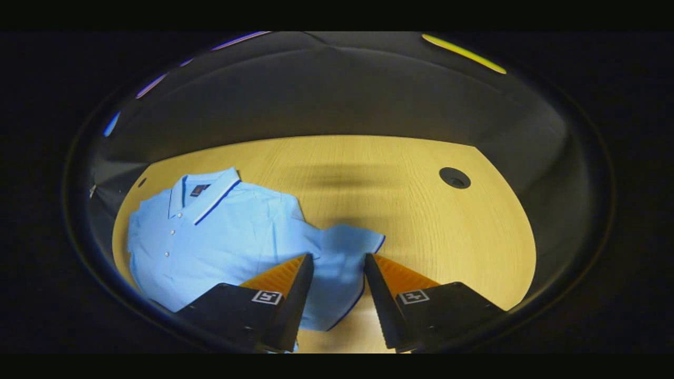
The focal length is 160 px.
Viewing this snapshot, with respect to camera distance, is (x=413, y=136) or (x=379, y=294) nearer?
(x=379, y=294)

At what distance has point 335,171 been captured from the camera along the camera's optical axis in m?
0.224

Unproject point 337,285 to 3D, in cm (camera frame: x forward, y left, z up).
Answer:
(12.8, 0.0, -8.8)

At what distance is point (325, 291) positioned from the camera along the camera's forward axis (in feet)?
0.407

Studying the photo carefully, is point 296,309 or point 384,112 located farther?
point 384,112

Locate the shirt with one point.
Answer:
(226, 237)

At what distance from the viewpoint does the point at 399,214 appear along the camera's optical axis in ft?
0.586

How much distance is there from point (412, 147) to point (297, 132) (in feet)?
0.781

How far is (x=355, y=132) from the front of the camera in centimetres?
30.4

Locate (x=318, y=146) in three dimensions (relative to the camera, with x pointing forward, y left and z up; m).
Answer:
(0.270, 0.033, 0.114)

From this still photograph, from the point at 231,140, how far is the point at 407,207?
40.3cm

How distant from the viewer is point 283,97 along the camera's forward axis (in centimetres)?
19.8

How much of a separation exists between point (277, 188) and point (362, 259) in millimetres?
147

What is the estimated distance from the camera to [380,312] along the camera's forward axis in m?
0.072

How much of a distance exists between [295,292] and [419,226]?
154 millimetres

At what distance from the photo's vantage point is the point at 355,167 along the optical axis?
0.753ft

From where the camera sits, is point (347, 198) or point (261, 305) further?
point (347, 198)

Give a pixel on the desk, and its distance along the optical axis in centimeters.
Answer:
(421, 221), 17.1 centimeters

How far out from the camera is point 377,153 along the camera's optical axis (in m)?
0.252
